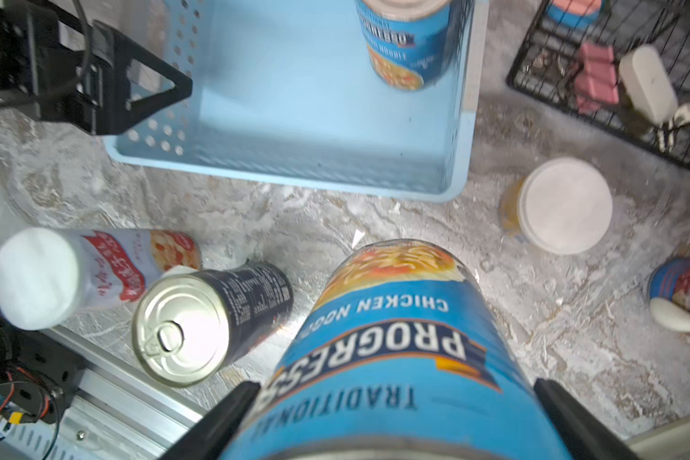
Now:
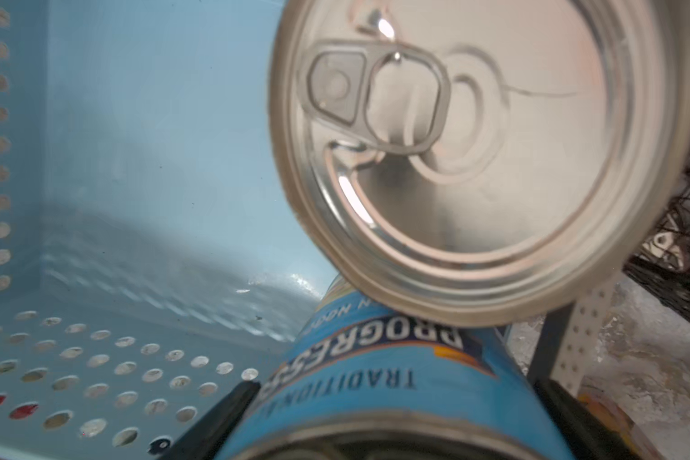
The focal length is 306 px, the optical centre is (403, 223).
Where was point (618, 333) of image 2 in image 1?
[543, 138]
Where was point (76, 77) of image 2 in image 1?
[221, 50]
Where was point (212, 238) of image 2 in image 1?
[293, 123]
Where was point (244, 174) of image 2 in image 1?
[310, 83]
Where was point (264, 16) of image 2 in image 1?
[319, 2]
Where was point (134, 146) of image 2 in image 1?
[250, 79]
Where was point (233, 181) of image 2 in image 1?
[304, 88]
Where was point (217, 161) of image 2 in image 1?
[295, 79]
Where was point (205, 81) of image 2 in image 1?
[288, 39]
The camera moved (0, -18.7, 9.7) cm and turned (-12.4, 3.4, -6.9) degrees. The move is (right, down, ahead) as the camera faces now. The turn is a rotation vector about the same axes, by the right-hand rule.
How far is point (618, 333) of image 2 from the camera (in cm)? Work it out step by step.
Same point in image 1: (543, 138)
Lens distortion: small, but non-square pixels can throw off triangulation
Depth ≈ 18.8 cm
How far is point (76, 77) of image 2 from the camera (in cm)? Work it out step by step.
Same point in image 1: (221, 50)
Lens distortion: small, but non-square pixels can throw off triangulation
Depth ≈ 17.6 cm
